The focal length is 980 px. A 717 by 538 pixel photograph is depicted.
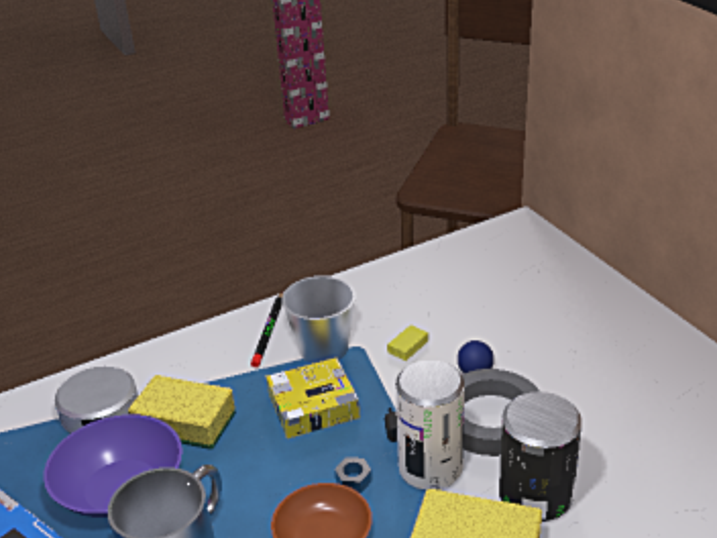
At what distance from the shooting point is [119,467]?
40.26 inches

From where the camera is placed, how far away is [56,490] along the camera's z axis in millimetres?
969

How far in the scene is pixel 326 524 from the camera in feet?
3.09

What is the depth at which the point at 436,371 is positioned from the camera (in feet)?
3.08

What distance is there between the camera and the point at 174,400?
105.5 cm

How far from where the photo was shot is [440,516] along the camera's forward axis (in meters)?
0.90

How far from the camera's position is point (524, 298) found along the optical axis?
1232 mm
